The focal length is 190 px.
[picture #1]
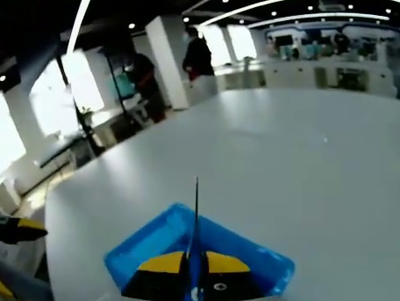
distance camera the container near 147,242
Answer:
20 centimeters from the camera.
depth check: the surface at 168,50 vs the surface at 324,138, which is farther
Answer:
The surface at 168,50 lies farther out.
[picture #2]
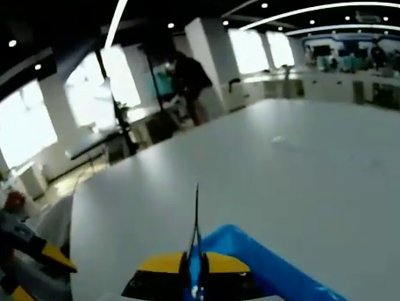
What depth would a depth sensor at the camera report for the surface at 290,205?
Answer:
The surface at 290,205 sits about 27 centimeters away.
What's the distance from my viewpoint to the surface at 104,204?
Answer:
Somewhere near 42 centimeters.
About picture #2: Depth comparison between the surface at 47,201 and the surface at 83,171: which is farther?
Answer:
That would be the surface at 83,171.
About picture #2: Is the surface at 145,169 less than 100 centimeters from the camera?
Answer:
yep
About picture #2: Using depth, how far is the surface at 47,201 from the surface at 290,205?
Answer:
About 363 centimeters.
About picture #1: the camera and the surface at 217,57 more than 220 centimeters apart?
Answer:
yep
